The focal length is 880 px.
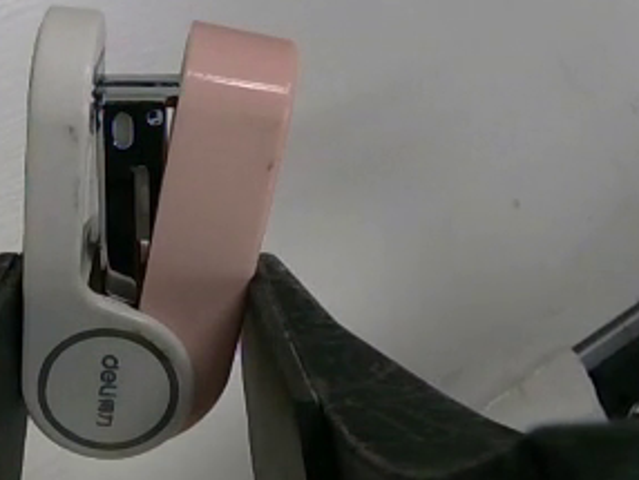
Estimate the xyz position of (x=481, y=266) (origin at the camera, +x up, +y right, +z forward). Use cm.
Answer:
(-1.1, 7.1, 41.2)

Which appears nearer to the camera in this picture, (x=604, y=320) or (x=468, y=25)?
(x=468, y=25)

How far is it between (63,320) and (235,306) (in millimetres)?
25

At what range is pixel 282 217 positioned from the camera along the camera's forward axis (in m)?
0.36

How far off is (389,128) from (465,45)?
0.190 feet

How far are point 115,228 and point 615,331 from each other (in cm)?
36.7

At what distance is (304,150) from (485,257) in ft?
0.34

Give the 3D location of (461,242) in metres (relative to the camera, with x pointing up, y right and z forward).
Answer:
(0.000, 0.062, 0.407)

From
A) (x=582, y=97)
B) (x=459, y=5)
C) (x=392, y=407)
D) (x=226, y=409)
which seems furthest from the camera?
(x=582, y=97)

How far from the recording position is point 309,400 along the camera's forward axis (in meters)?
0.09

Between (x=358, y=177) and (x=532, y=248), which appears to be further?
(x=532, y=248)

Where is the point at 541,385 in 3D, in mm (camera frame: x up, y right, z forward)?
(-65, 99, 425)

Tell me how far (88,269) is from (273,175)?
0.099 ft

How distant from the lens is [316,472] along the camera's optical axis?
0.07 m

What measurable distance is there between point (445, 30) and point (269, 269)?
0.30 m

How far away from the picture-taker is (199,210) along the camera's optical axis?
120 mm

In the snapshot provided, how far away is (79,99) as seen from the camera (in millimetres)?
111

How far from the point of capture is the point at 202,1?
1.140 feet

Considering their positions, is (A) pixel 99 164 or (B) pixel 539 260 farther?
(B) pixel 539 260

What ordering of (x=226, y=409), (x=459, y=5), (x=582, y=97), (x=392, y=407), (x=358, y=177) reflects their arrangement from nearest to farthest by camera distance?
(x=392, y=407)
(x=226, y=409)
(x=358, y=177)
(x=459, y=5)
(x=582, y=97)

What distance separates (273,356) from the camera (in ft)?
0.33

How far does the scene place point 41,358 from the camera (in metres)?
0.12

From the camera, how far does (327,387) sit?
0.09 meters
